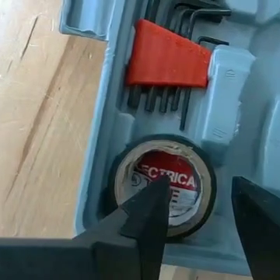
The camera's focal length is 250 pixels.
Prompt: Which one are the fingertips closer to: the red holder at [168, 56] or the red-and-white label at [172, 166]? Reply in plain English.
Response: From the fingertips, the nearer of the red holder at [168, 56] and the red-and-white label at [172, 166] is the red-and-white label.

